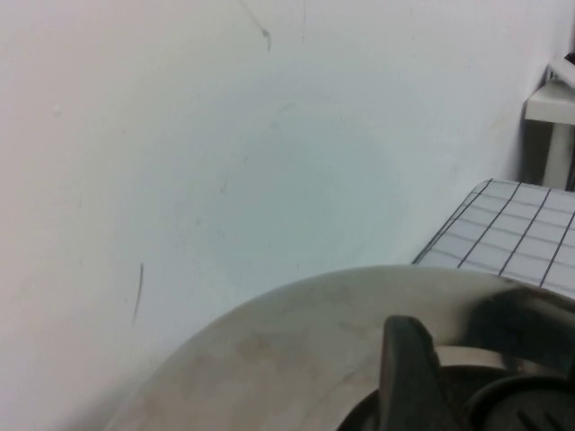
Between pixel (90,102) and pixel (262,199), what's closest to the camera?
pixel (90,102)
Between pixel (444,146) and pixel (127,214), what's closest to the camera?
pixel (127,214)
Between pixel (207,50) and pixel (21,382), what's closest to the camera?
pixel (21,382)
